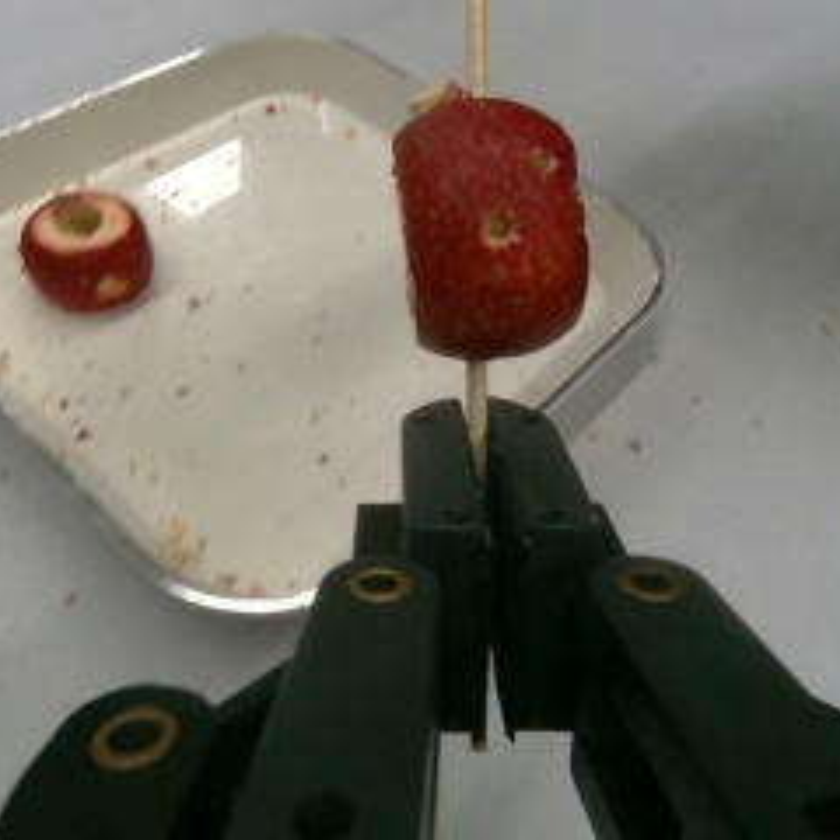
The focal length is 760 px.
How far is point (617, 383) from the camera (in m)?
0.190
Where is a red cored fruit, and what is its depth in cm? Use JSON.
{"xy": [85, 239], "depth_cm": 17.1}
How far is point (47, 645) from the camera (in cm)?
13.7
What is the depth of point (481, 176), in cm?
7.9
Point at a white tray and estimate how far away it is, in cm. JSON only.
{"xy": [215, 400], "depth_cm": 16.9}
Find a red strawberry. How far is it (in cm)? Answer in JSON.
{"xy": [481, 148], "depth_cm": 8.0}
